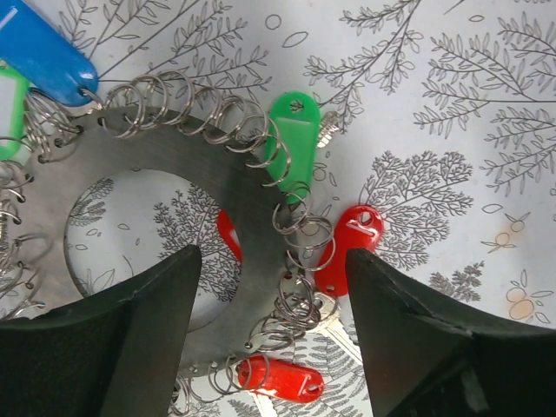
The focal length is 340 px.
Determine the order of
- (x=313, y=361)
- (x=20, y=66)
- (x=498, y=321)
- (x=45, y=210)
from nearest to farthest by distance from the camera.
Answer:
(x=498, y=321) < (x=20, y=66) < (x=45, y=210) < (x=313, y=361)

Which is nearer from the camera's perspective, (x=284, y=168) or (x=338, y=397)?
(x=284, y=168)

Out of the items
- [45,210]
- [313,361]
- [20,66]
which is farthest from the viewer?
[313,361]

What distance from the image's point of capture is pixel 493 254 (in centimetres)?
16.8

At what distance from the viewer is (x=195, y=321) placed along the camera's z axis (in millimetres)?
178

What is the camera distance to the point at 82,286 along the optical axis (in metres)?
0.172

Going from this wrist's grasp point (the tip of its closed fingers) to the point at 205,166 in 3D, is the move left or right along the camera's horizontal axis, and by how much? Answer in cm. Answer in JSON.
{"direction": "left", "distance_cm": 3.0}

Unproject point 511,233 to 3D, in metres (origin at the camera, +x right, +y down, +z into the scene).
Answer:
(0.114, 0.010, 0.165)

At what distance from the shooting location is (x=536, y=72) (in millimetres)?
144

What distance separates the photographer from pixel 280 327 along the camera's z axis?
0.179 meters

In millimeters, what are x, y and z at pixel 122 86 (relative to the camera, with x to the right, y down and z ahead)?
(-68, -55, 145)

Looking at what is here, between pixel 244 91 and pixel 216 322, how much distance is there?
11.6 centimetres

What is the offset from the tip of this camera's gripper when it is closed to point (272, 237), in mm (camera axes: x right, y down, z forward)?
(0, -7, 12)

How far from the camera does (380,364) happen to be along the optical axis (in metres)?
0.104

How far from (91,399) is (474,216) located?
167 mm

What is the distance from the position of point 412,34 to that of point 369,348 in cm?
12.7

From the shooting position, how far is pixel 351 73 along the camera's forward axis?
14.4 cm

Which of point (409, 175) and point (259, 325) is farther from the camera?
point (259, 325)

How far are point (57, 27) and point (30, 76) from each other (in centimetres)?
2.4

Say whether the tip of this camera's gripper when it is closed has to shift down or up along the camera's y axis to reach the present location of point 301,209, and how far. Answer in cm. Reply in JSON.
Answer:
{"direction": "up", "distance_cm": 2.0}

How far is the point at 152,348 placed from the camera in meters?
0.094

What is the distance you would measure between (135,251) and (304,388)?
118 mm

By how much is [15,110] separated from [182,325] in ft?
0.398

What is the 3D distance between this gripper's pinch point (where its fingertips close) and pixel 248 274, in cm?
2.6

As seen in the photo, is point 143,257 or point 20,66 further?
point 143,257

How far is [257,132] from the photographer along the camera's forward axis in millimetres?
152

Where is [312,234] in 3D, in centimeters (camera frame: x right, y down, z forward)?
(1.6, 1.0, 16.5)
